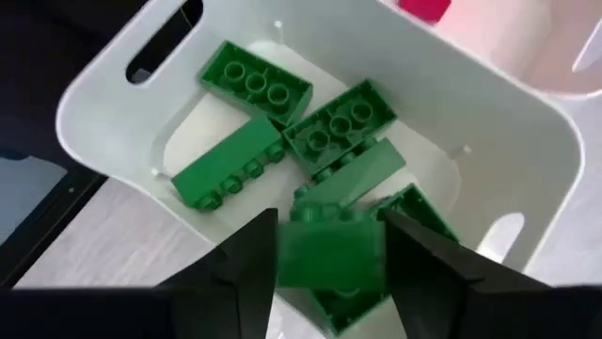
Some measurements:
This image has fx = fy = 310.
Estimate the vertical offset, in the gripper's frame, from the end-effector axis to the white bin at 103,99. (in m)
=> 0.037 metres up
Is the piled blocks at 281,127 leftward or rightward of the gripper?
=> Left
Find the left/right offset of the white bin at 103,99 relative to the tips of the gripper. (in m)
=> 0.102 metres left
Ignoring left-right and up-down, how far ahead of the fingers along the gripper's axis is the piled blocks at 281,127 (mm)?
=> 86 millimetres
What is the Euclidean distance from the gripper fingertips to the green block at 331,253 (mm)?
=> 19 millimetres
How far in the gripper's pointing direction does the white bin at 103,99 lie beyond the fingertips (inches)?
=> 2.0 inches
